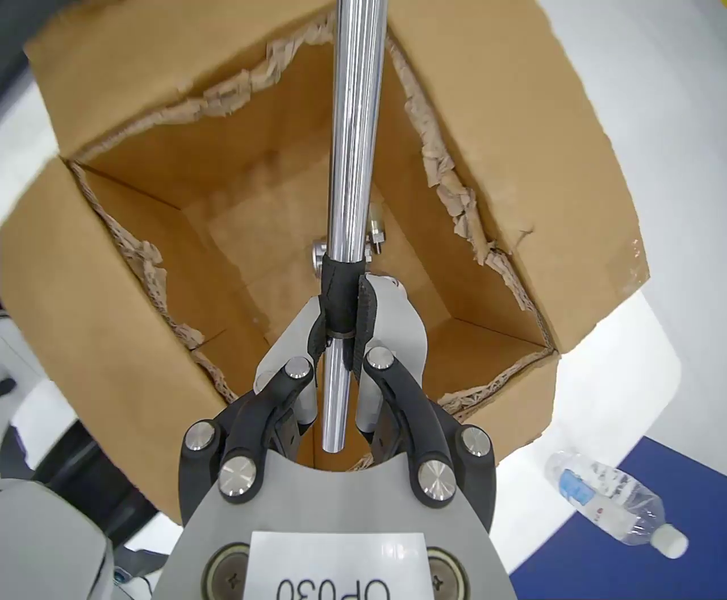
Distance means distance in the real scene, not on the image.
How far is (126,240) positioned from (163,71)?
11.2 centimetres

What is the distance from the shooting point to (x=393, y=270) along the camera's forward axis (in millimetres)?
344

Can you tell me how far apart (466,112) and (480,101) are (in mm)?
14

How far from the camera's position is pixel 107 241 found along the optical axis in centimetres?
16.8

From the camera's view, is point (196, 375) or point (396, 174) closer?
point (196, 375)

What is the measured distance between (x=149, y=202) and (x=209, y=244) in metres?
0.083

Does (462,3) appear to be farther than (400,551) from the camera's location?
Yes

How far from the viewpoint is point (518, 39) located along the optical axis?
183 millimetres

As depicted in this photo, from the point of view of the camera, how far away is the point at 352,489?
0.057 metres

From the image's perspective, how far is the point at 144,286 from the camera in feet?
0.584

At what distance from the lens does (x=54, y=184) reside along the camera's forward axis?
0.537 feet

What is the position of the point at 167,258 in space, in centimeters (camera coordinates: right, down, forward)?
(-14.7, -2.7, 21.7)

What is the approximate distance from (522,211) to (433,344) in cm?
18.3

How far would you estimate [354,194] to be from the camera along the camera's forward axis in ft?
0.345

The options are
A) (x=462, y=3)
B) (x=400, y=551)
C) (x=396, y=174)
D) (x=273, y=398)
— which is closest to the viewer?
(x=400, y=551)

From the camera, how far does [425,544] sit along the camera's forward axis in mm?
49

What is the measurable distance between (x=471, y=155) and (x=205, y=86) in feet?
0.611

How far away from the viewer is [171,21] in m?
0.161

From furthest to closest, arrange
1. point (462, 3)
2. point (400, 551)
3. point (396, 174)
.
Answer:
point (396, 174) → point (462, 3) → point (400, 551)

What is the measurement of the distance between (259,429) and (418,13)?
0.858ft

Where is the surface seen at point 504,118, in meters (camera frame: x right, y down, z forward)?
(0.113, -0.126, 0.187)

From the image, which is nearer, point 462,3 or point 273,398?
point 273,398

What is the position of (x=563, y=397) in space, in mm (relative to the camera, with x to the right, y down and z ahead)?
(335, 165, 401)
